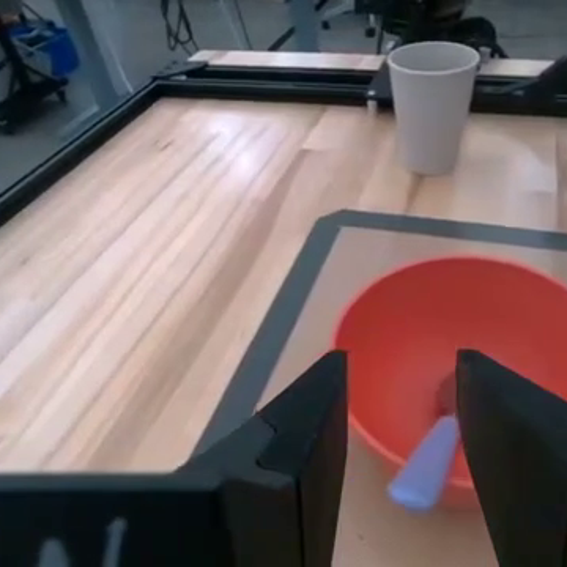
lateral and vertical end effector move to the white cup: Right: 0.053 m and up: 0.035 m.
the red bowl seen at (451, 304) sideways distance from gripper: Right: 0.049 m.
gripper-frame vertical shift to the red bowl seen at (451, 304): Down: 0.067 m.
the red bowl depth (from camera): 0.330 m.
